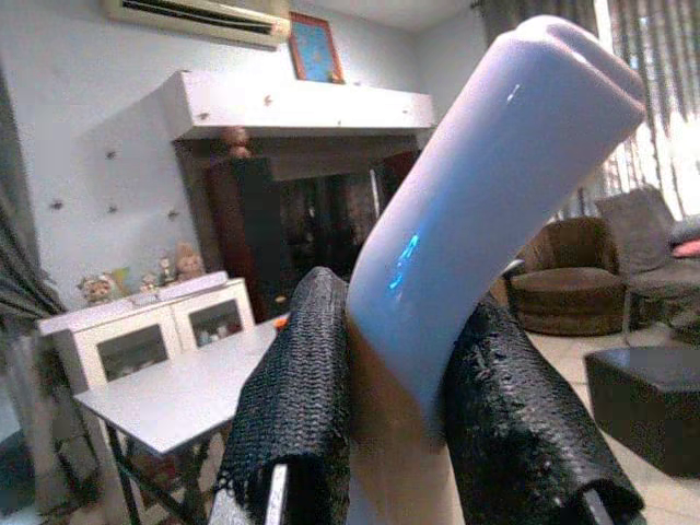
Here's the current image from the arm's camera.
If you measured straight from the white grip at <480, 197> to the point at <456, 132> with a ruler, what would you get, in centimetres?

1.1 centimeters

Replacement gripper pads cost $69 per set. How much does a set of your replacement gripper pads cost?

$69 per set.

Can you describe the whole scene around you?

I'm in a living room with a white table and a white cabinet topped with small figurines on the left, and a brown rounded armchair and a dark ottoman on the right. A white wall unit hangs at the back below an air conditioner and a framed picture, and curtains cover a bright window. In front, my black gripper fingers hold a shiny, pale, curved object.

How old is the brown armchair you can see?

I can't tell from the photo.

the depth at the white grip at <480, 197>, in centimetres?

6.7 centimeters

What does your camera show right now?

My two black gripper fingers are holding a smooth, pale, bent handle-like object in a living room.

